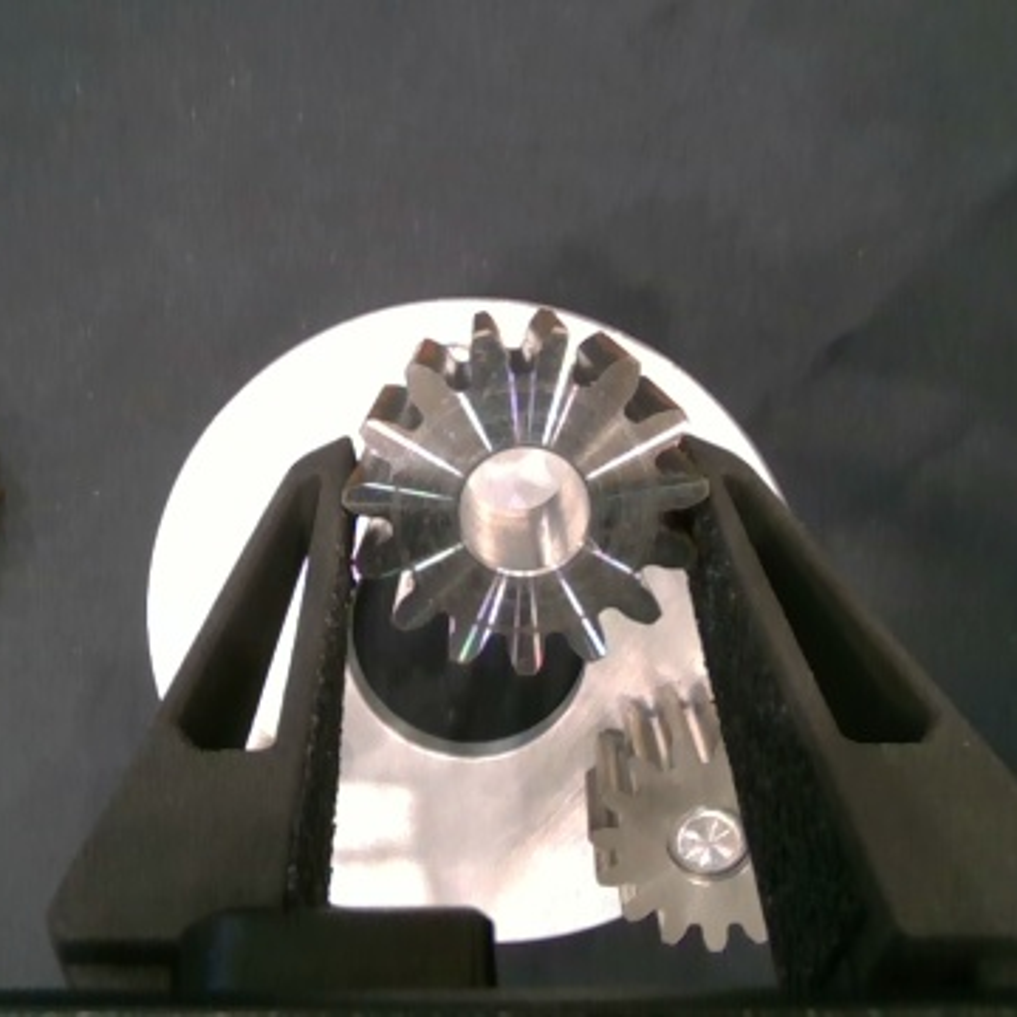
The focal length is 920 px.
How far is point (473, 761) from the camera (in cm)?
19.4
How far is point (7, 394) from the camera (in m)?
0.203
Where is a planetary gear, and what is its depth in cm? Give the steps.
Pixel: (670, 846)
Opposite edges: (636, 701), (688, 930)
Size in pixels = √((688 − 636)² + (930 − 701)²) = 235 px
True size ≈ 4.2 cm
Distance from the camera = focal length × true size ÷ size in pixels = 920 × 4.2 ÷ 235 = 16.4 cm
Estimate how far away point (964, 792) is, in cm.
7.2
